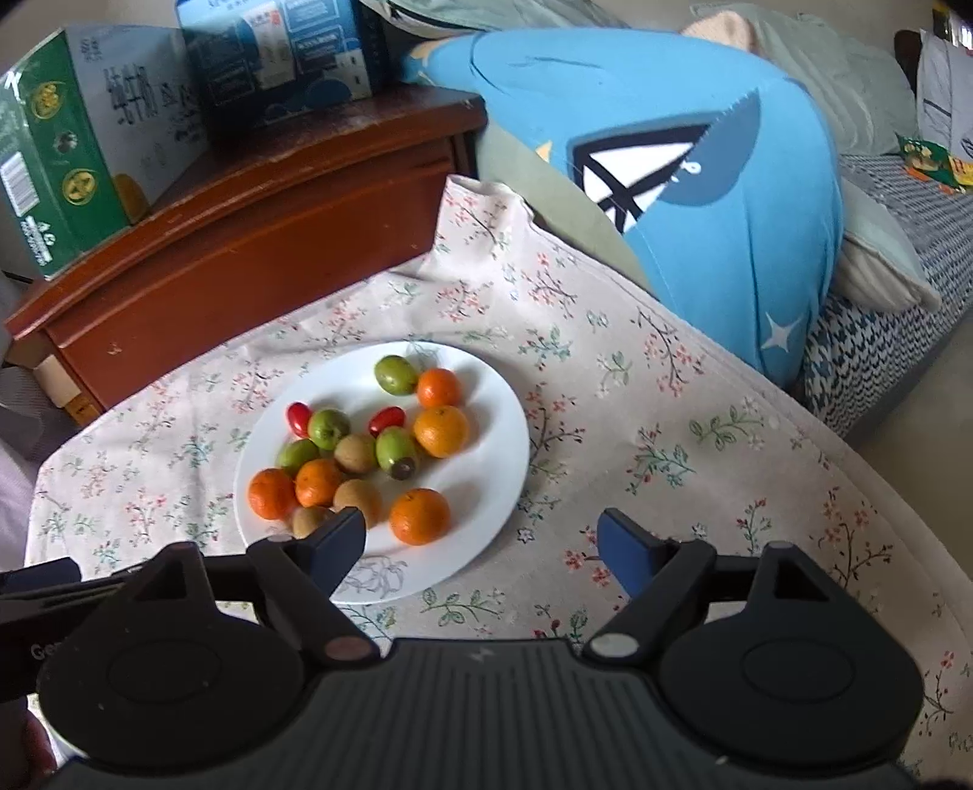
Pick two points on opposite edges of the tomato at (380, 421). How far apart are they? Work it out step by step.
Physical span ≈ 2.7 cm
Endpoints: (367, 428), (404, 412)
Span in the image = sqrt((404 - 367)^2 + (428 - 412)^2) = 40 px
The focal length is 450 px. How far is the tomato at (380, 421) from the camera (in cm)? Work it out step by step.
Depth = focal length * physical span / span in the image = 450 * 2.7 / 40 = 30.4 cm
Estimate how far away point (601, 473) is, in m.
0.269
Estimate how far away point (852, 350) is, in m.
0.285
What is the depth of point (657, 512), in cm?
25.0
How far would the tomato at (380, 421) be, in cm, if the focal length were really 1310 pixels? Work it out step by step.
Depth = focal length * physical span / span in the image = 1310 * 2.7 / 40 = 88.4 cm
